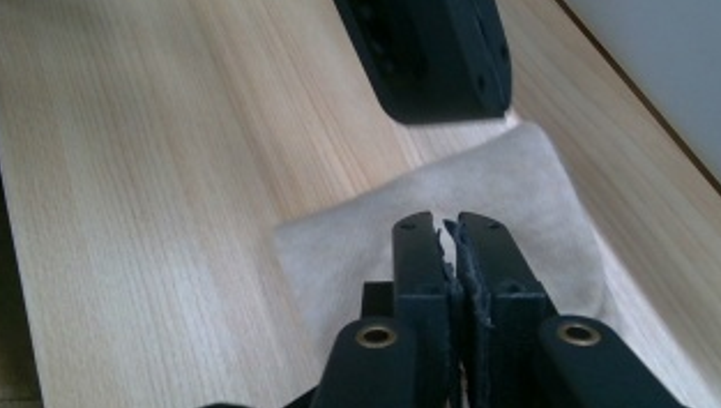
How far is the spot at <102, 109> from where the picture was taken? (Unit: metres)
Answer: About 0.198 m
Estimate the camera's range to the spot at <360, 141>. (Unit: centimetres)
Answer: About 18.2 cm
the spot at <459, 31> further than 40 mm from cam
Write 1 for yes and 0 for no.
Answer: 1
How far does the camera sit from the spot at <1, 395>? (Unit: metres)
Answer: About 0.170 m
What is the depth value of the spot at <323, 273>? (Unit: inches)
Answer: About 6.3 in
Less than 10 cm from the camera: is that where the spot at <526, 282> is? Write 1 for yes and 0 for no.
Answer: 1
